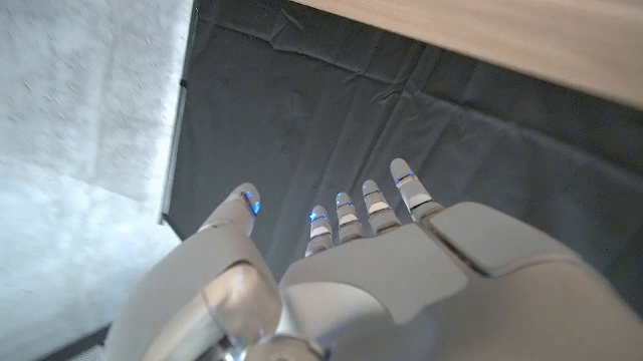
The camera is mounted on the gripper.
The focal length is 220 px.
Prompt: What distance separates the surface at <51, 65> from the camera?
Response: It's roughly 24.2 inches from the lens.

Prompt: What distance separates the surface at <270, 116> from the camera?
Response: It's roughly 26.0 inches from the lens.

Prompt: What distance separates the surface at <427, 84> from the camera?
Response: It's roughly 17.9 inches from the lens.

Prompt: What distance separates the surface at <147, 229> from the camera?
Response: It's roughly 41.2 inches from the lens.

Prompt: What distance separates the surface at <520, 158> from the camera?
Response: It's roughly 15.0 inches from the lens.

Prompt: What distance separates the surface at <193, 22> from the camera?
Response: It's roughly 32.3 inches from the lens.

